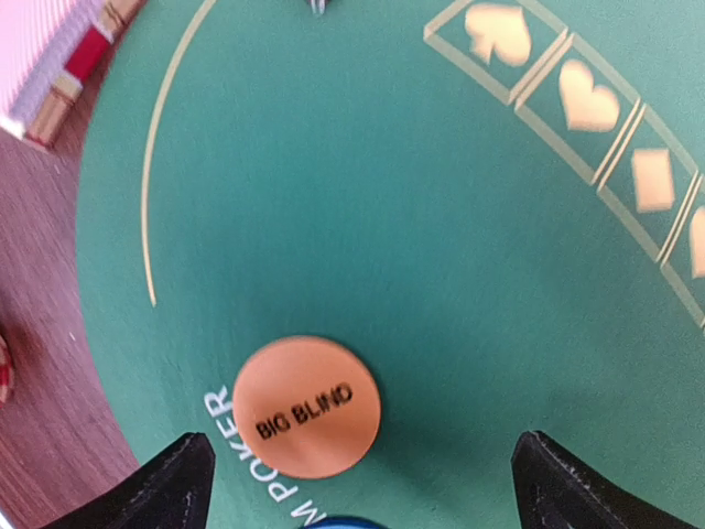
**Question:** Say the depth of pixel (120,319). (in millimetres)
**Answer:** The depth is 119 millimetres.

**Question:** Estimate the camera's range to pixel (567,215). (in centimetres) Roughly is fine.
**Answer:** Roughly 12 centimetres from the viewpoint.

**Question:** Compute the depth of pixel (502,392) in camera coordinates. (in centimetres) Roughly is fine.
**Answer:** About 12 centimetres.

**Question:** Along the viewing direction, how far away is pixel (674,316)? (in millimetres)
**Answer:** The depth is 119 millimetres.

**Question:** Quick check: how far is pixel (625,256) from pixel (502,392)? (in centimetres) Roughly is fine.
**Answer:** Approximately 7 centimetres.

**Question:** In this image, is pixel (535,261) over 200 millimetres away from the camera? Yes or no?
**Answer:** No.

